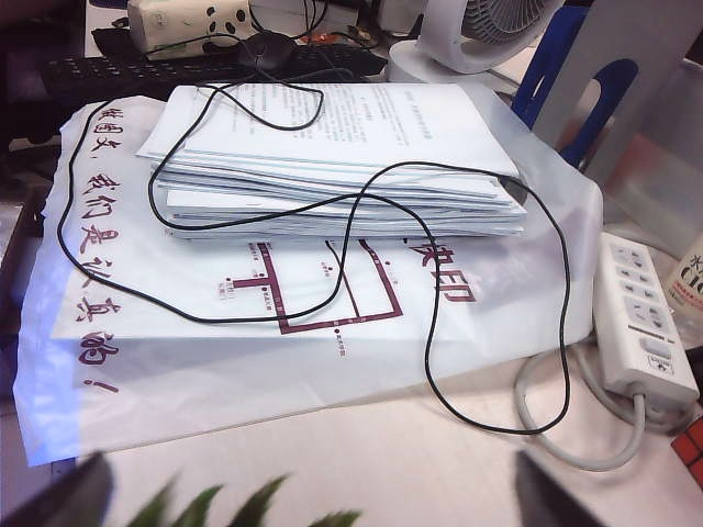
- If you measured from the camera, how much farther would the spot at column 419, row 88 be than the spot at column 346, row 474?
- 269 mm
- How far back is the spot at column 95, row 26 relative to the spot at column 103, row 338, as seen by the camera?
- 412 mm
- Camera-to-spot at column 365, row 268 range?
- 406 mm
